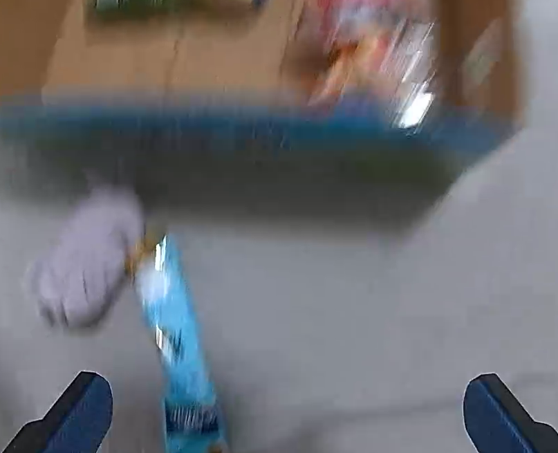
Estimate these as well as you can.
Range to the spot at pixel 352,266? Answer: 222 millimetres.
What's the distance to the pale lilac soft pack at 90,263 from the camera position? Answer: 224 millimetres.
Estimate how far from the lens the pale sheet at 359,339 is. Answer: 217 millimetres.
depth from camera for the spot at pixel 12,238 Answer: 244 millimetres.
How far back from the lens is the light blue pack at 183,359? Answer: 220 millimetres.
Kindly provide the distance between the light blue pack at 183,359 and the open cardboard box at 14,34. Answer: 245 millimetres.
